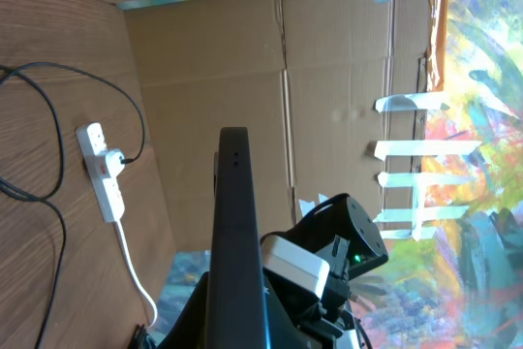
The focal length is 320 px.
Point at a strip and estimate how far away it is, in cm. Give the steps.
Position in the image: (398, 148)
Edge pixels: (375, 150), (472, 150)
Apparent span = 472 - 375 = 97 px
Real span ~ 31.9 cm
Distance from the camera = focal length * real span / apparent span = 320 * 31.9 / 97 = 105.2 cm
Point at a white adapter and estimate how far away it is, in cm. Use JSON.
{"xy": [104, 159], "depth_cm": 60.5}
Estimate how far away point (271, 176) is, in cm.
105.4
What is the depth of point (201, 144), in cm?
103.0
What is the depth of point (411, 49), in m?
0.896
